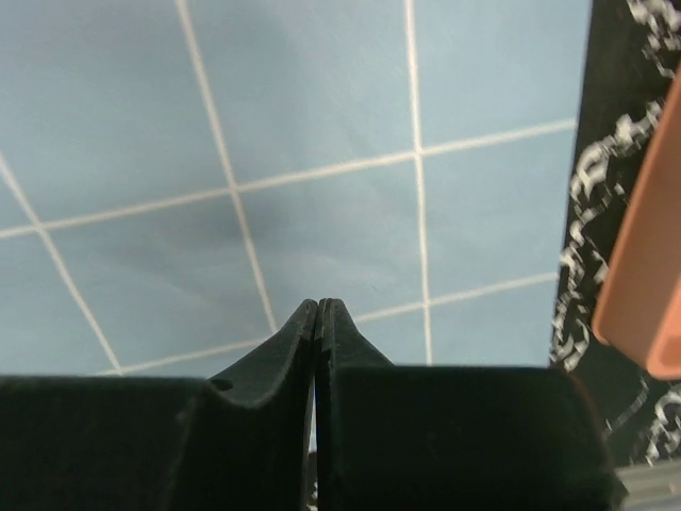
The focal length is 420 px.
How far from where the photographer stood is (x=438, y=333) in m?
0.237

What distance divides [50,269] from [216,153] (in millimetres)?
91

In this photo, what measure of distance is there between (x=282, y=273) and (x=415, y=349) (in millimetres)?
92

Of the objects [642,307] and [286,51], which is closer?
[286,51]

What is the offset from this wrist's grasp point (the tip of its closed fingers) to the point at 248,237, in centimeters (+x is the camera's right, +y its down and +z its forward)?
(-3.4, -2.7, 4.1)

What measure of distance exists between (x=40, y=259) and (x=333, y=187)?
13.0cm

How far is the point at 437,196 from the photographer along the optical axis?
19.6 centimetres

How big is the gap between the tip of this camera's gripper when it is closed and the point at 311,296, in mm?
62

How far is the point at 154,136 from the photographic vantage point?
6.43 inches

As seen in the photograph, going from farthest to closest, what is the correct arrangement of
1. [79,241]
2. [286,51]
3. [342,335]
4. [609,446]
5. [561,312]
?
[609,446], [561,312], [79,241], [286,51], [342,335]

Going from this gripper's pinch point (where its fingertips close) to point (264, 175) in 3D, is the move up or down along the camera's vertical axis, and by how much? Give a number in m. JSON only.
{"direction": "up", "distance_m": 0.053}

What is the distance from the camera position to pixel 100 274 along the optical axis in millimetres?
186

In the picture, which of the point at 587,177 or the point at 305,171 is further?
the point at 587,177

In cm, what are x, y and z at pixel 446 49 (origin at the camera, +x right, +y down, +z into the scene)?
(4.2, -8.4, 16.6)

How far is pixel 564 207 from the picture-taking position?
0.211 meters

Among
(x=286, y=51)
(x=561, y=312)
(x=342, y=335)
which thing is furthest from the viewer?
(x=561, y=312)

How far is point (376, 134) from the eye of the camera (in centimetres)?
17.7

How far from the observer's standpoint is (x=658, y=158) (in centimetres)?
20.2

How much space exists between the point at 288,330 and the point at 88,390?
0.078 metres

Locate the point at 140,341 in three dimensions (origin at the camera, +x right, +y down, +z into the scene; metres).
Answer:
(-0.099, 0.041, 0.206)

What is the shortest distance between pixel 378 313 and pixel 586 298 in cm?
12.7

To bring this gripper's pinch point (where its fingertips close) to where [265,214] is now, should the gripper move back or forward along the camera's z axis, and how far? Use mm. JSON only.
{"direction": "forward", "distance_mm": 37}

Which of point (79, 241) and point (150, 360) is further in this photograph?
point (150, 360)

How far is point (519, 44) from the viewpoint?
16.9 centimetres

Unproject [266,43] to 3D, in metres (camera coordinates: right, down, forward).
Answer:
(-0.028, -0.080, 0.154)

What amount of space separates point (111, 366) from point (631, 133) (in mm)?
280

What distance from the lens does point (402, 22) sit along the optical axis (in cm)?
15.9
